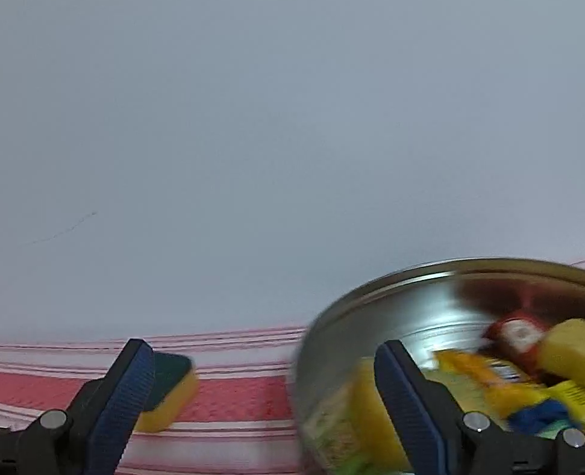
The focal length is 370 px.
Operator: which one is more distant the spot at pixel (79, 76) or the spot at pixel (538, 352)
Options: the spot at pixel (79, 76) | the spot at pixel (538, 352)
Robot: the spot at pixel (79, 76)
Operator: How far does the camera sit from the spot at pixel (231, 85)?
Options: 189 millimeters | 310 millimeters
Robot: 310 millimeters
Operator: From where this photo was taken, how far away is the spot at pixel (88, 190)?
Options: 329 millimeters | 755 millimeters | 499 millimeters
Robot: 329 millimeters
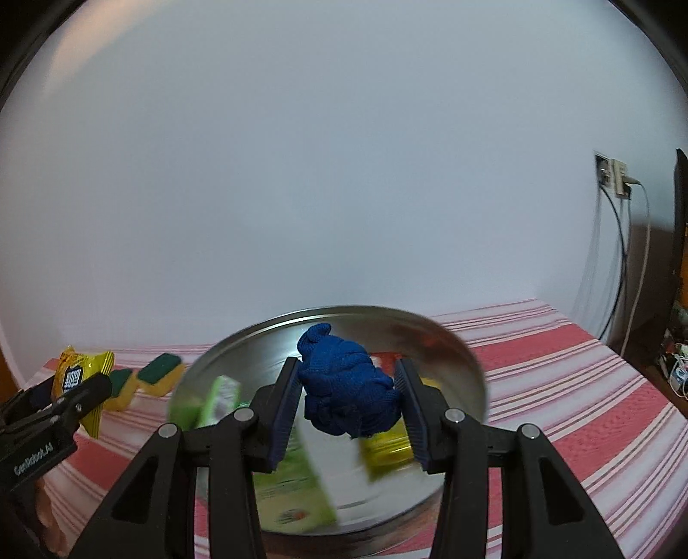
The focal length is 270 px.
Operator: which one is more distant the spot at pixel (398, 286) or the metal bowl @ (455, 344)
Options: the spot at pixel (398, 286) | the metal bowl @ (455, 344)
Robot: the spot at pixel (398, 286)
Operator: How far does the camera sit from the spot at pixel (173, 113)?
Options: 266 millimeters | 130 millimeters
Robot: 266 millimeters
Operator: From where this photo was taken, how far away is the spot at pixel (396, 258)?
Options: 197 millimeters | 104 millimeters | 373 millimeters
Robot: 373 millimeters
